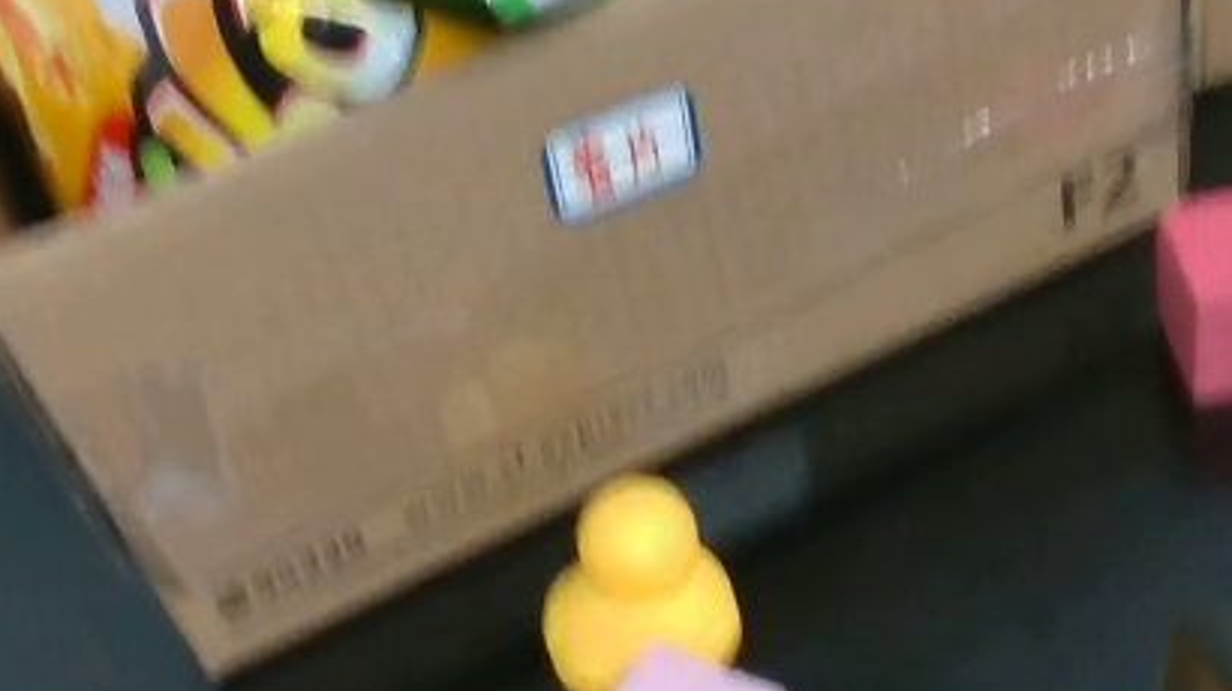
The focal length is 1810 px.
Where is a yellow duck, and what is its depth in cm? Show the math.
Pixel: (647, 587)
Edge pixels: (542, 618), (714, 556)
Apparent span = √((714 - 542)² + (618 - 556)²) = 183 px
Actual span ≈ 4.5 cm
Distance = focal length · actual span / apparent span = 1810 · 4.5 / 183 = 44.5 cm
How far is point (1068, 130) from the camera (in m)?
0.492
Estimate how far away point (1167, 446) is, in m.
0.475
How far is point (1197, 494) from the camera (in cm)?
46.1
